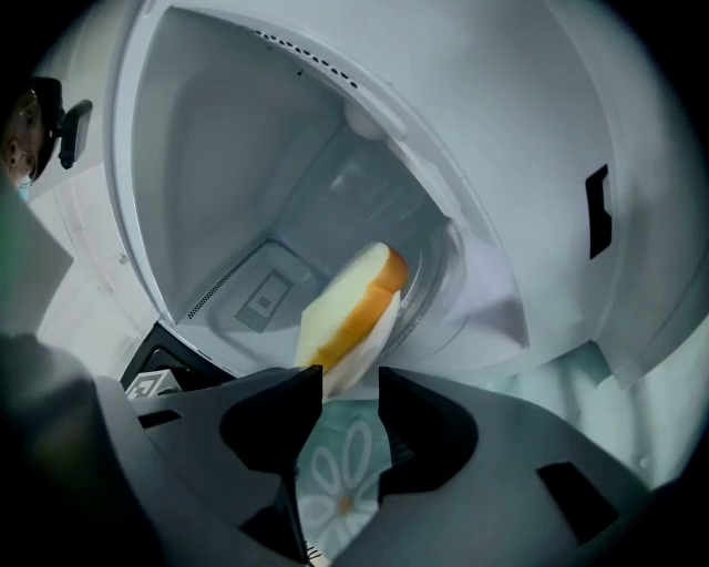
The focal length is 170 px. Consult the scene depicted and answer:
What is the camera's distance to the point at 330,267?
364 millimetres

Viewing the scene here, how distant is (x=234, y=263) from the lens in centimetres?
24.8

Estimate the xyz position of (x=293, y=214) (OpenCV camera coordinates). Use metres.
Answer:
(-0.114, -0.132, 0.297)

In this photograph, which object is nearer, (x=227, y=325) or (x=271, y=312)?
(x=227, y=325)

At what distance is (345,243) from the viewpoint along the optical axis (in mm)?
313

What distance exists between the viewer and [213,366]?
0.561ft

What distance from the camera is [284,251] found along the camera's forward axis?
34.3cm

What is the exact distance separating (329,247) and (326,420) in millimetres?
289

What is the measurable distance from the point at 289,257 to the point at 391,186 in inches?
9.76

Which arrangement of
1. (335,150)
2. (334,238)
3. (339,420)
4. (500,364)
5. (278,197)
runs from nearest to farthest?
1. (500,364)
2. (339,420)
3. (335,150)
4. (278,197)
5. (334,238)

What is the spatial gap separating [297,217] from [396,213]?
0.602ft

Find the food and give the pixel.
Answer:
(358,296)

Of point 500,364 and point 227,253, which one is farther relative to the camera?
point 227,253

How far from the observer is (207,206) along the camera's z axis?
0.134 metres

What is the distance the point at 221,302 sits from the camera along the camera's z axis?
21.6cm

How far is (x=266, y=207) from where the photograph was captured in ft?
0.803

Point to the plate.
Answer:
[360, 370]

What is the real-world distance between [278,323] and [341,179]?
0.266 m

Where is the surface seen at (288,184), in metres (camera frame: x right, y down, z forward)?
(-0.101, -0.157, 0.233)
